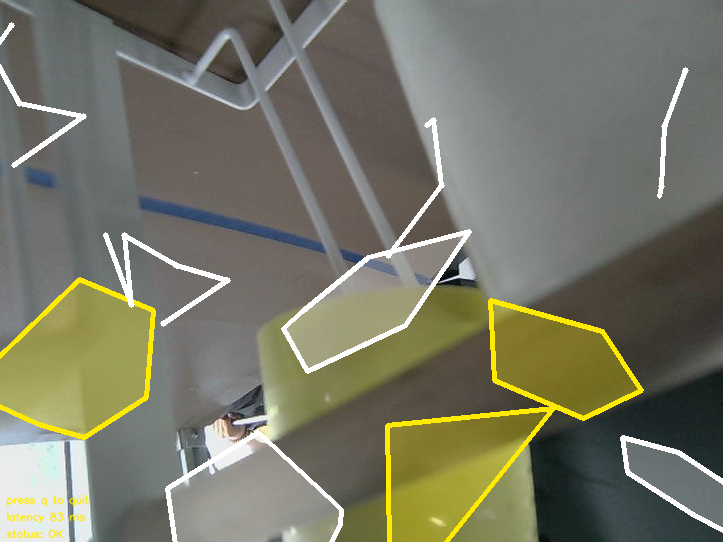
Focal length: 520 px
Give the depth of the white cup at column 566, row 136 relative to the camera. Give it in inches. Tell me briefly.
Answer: It's 3.4 inches away.
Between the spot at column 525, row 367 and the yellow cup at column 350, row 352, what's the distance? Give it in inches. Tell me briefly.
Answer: 2.2 inches
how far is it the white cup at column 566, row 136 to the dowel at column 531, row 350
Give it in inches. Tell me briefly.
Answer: About 1.7 inches.
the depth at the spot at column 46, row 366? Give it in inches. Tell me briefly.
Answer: The depth is 4.4 inches.
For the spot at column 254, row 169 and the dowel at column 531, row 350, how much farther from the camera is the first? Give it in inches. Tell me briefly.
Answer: Around 8.3 inches deeper.
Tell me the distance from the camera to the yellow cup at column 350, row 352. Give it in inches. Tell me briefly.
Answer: Roughly 4.4 inches.
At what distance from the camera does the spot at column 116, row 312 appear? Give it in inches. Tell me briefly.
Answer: Depth: 4.9 inches.
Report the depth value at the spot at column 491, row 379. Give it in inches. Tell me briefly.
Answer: I'd say 2.4 inches.
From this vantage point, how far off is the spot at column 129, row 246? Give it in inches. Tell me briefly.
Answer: Depth: 5.4 inches.
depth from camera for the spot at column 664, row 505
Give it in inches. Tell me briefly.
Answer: Somewhere near 15.6 inches.
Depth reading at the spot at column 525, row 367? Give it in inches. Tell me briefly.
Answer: Maybe 2.4 inches.
